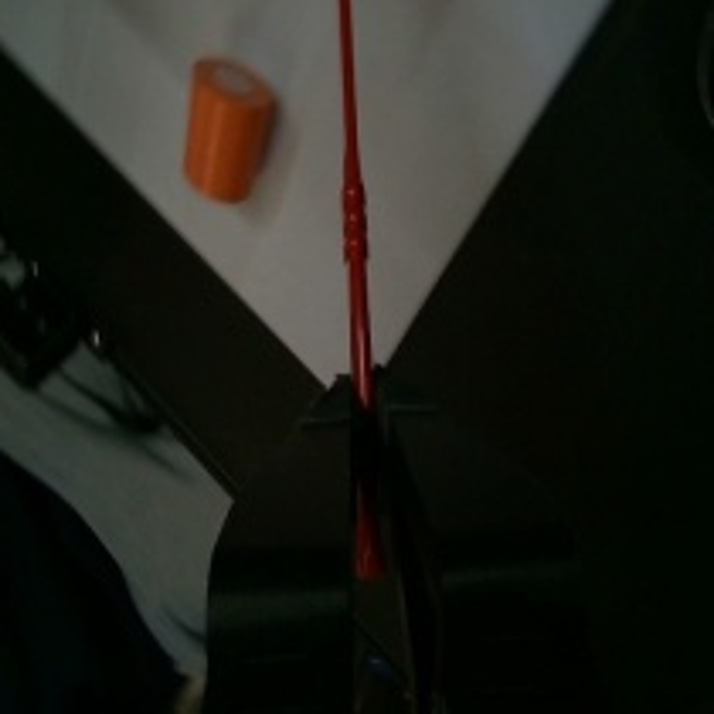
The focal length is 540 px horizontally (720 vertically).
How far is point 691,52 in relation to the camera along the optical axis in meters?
0.193

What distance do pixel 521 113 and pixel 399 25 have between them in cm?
6.0

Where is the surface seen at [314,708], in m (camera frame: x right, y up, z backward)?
(-0.005, -0.034, -0.068)

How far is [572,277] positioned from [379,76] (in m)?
0.108

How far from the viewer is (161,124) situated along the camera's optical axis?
28.8 centimetres

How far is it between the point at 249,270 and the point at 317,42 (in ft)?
0.316

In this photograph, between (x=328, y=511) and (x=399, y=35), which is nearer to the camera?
(x=328, y=511)

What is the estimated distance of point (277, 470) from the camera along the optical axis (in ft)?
0.305

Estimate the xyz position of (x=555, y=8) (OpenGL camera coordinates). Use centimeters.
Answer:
(7.7, 10.2, -20.7)

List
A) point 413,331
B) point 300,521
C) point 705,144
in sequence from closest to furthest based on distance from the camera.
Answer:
point 300,521 → point 705,144 → point 413,331

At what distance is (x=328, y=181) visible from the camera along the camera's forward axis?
260 mm

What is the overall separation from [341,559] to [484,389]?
196 millimetres

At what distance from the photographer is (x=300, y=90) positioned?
25.3cm

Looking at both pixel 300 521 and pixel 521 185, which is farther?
pixel 521 185

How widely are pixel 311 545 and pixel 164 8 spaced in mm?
265

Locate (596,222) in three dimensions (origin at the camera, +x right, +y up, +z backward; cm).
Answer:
(9.8, 4.1, -22.0)

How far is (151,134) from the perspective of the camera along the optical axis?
0.292 m

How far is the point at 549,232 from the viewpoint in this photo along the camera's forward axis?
0.749 feet

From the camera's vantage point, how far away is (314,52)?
0.246 metres

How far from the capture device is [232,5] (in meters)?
0.254

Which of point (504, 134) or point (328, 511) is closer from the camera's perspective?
point (328, 511)

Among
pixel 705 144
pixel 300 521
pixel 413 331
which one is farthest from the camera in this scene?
pixel 413 331
